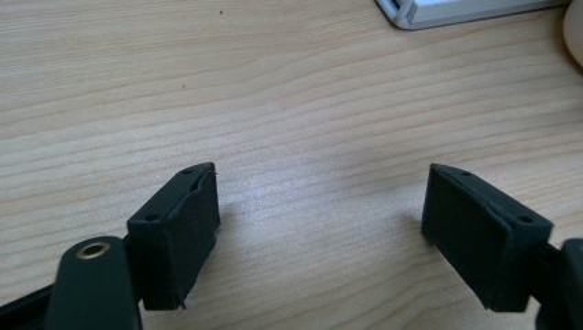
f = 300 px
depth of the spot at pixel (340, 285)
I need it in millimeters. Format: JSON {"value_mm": 95}
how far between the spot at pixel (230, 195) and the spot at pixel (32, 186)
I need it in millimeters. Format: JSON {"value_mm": 75}
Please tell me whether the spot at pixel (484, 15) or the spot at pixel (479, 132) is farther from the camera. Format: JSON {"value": "spot at pixel (484, 15)"}
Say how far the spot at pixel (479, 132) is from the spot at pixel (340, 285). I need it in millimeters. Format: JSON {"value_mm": 87}
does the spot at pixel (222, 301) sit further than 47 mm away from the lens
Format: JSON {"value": true}
